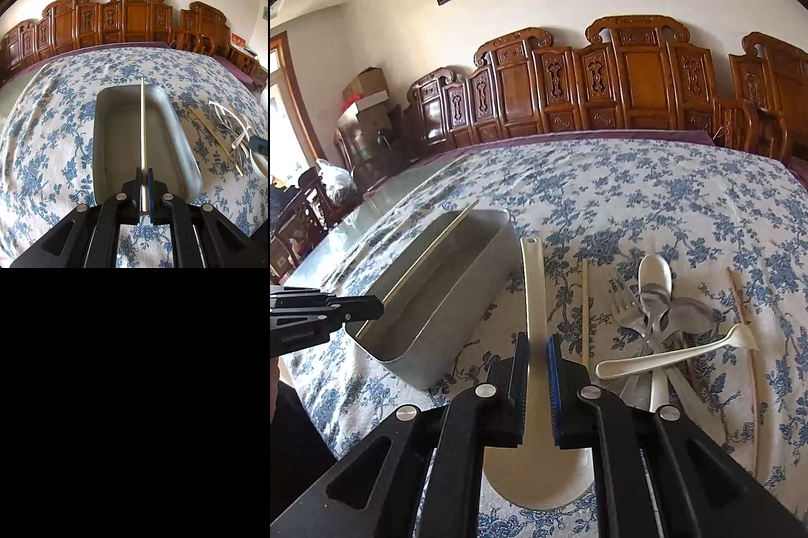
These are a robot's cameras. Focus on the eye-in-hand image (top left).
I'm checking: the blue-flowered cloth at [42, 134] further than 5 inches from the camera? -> yes
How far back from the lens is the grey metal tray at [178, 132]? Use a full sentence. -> The grey metal tray at [178, 132] lies at roughly 7.1 inches from the camera.
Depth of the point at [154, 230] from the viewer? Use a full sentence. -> The point at [154, 230] lies at roughly 5.3 inches from the camera.
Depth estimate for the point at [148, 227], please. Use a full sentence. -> The photo places the point at [148, 227] at a depth of 5.4 inches.
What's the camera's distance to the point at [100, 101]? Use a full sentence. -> The scene depth at the point at [100, 101] is 8.5 inches.
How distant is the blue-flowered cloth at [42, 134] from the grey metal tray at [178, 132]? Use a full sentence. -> Between the grey metal tray at [178, 132] and the blue-flowered cloth at [42, 134], the distance is 10.8 inches.
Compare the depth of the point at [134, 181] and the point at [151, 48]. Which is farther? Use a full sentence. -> In terms of distance to the camera, between the point at [134, 181] and the point at [151, 48] the larger belongs to the point at [151, 48].
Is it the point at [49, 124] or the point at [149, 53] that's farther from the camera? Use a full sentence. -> Between the point at [49, 124] and the point at [149, 53], the object deeper in the scene is the point at [149, 53].
